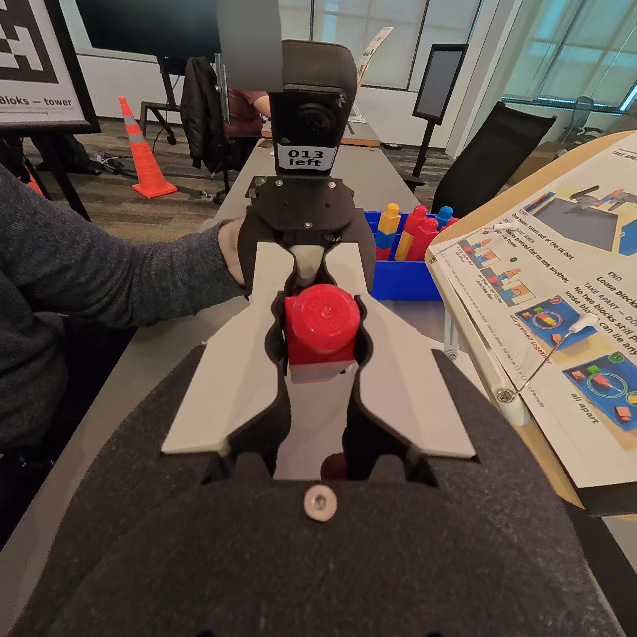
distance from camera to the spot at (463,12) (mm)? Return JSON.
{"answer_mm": 3644}
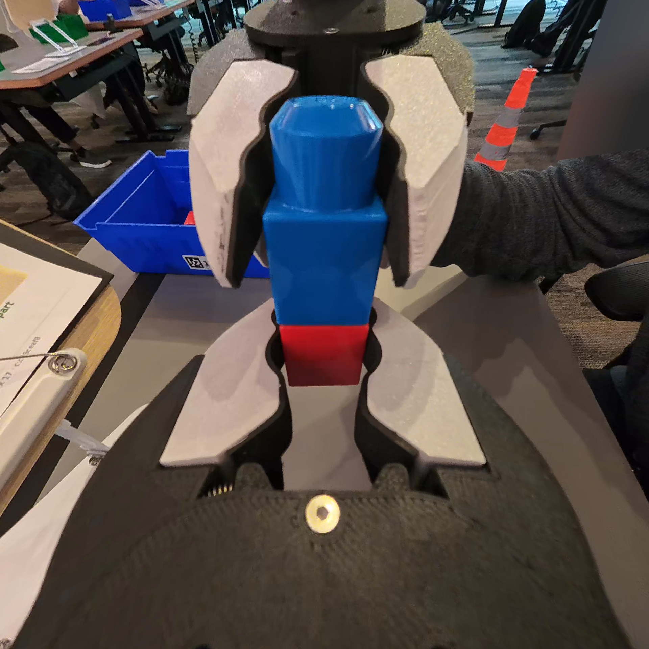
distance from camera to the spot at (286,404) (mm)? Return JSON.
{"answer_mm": 75}
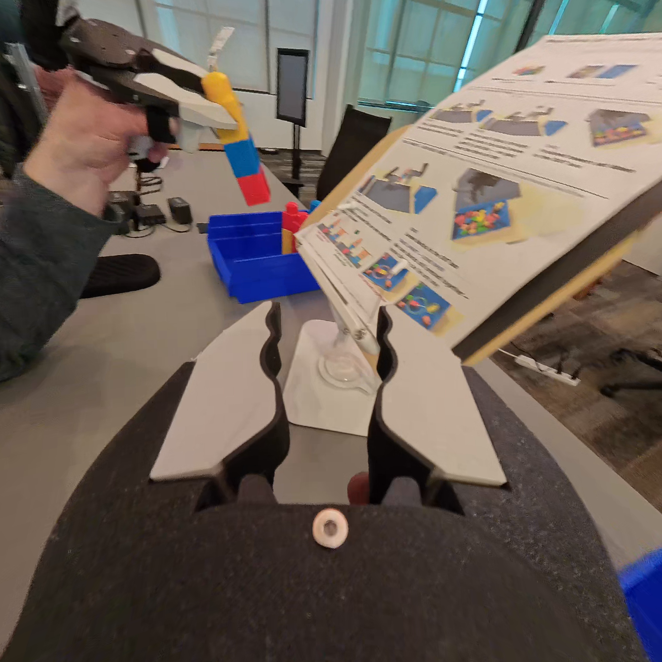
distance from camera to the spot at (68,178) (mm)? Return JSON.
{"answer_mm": 306}
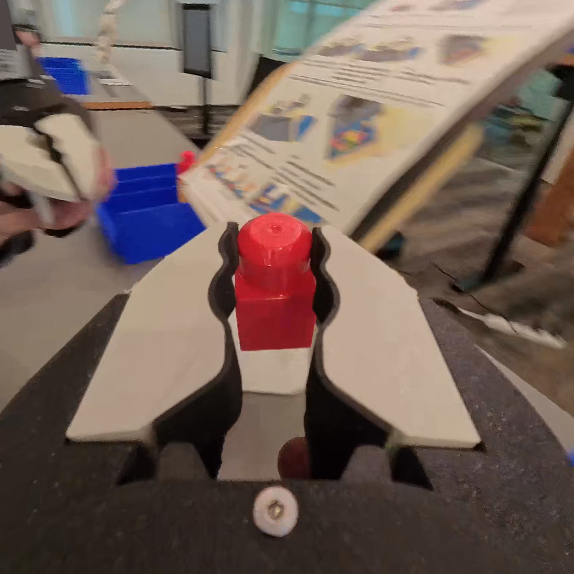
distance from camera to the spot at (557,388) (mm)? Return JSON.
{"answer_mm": 1455}
